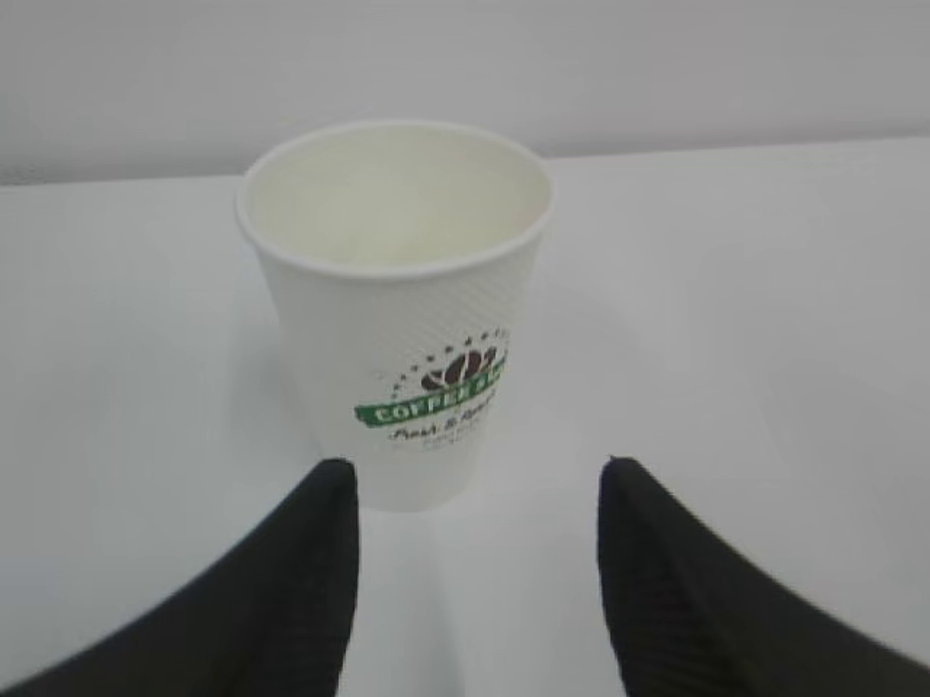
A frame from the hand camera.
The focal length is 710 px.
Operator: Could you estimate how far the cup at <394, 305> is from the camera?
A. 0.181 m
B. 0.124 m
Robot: A. 0.181 m
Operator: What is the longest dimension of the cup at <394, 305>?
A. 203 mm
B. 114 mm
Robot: B. 114 mm
